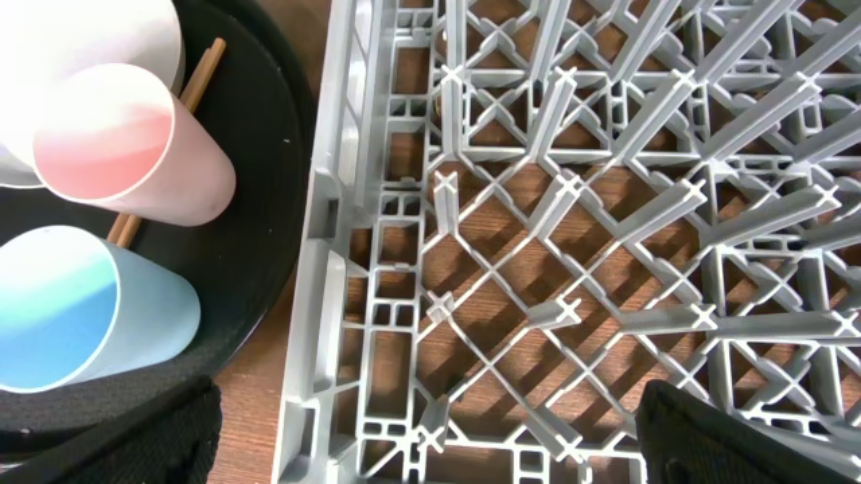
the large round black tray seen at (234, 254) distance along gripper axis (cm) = 19.1
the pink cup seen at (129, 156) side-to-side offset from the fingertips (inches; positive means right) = -7.3
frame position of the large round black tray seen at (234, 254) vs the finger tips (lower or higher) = higher
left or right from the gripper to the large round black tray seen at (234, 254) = left
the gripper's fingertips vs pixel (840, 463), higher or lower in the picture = higher
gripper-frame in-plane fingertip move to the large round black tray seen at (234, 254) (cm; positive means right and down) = [-13.1, 6.0]
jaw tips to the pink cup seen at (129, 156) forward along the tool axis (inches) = 7.6
